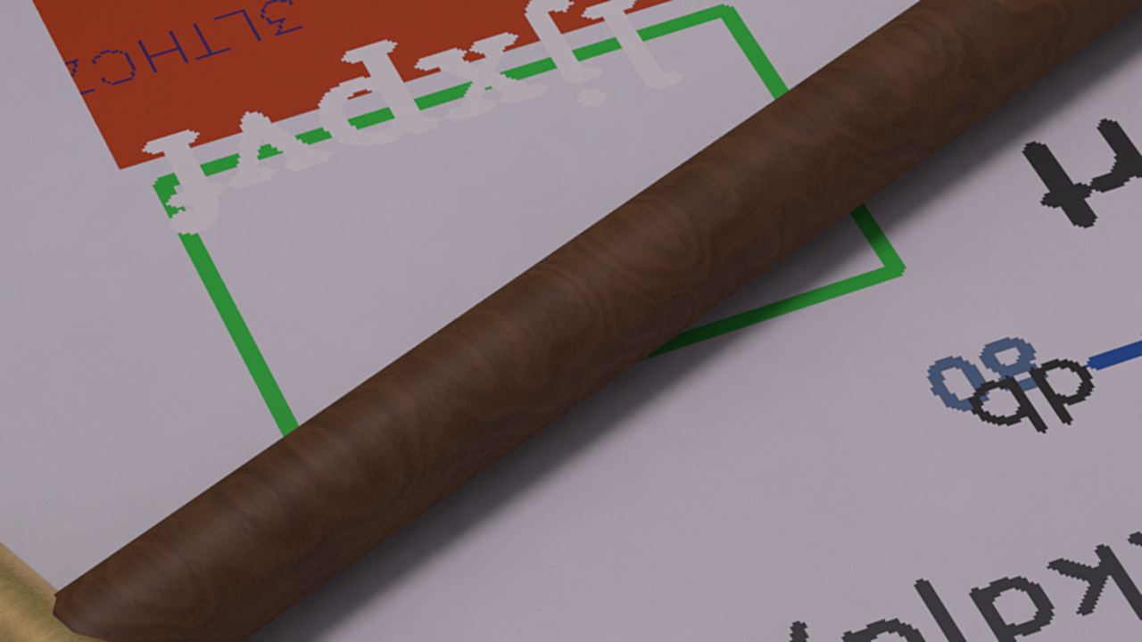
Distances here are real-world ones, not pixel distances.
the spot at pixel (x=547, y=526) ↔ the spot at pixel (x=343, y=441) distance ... 4.2 centimetres.
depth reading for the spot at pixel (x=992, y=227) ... 92.6 centimetres.
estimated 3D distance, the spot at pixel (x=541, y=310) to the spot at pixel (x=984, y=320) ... 8.5 centimetres.
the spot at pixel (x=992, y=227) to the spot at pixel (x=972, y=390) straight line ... 4.1 centimetres.
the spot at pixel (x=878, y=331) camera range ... 90.8 centimetres.
